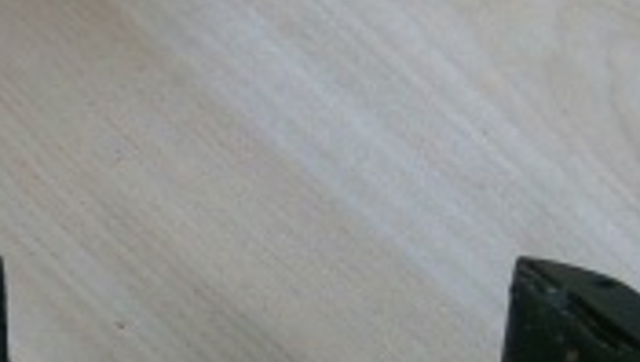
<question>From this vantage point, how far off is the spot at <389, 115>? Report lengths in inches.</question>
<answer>7.1 in</answer>
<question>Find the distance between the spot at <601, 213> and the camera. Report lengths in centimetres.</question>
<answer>18.2 cm</answer>
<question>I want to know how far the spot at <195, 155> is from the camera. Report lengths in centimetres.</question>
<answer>17.2 cm</answer>
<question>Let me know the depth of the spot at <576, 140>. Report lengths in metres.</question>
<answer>0.186 m</answer>
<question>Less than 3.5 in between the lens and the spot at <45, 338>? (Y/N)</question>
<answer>N</answer>
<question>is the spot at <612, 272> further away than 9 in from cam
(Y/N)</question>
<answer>N</answer>
